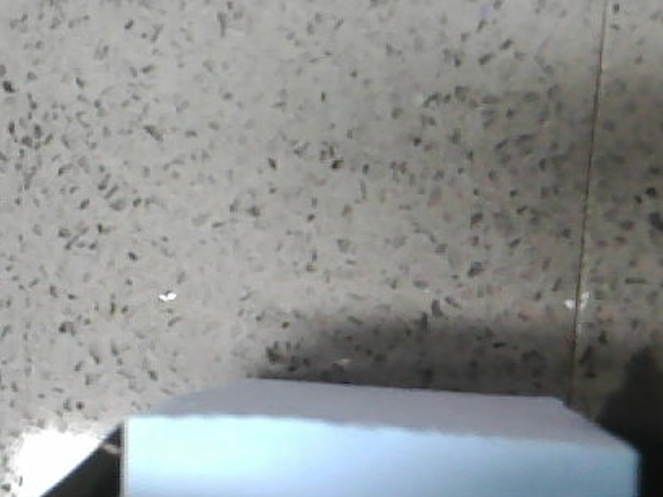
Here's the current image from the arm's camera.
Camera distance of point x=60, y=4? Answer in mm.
approximately 168 mm
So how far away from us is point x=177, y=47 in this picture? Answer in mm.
approximately 164 mm
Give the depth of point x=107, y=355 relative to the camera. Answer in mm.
approximately 158 mm
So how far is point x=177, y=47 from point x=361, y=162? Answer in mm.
approximately 45 mm
